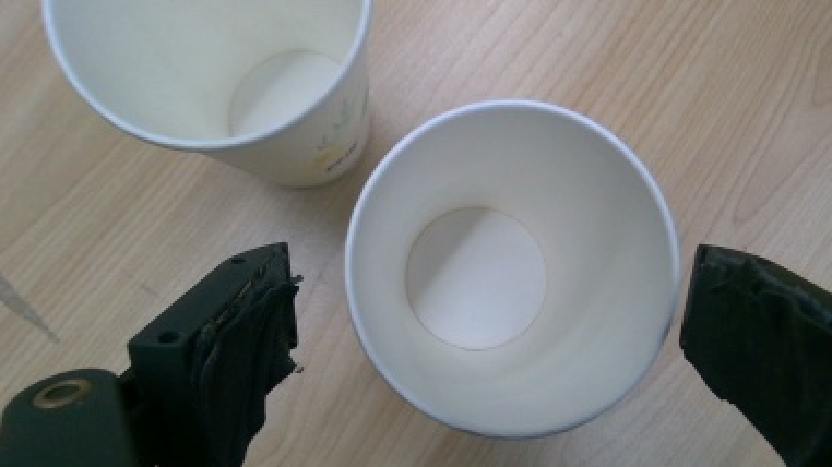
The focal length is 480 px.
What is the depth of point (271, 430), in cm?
17.4
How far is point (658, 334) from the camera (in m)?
0.09
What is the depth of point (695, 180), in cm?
18.5
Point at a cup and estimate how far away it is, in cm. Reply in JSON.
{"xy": [514, 249], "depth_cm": 18.2}
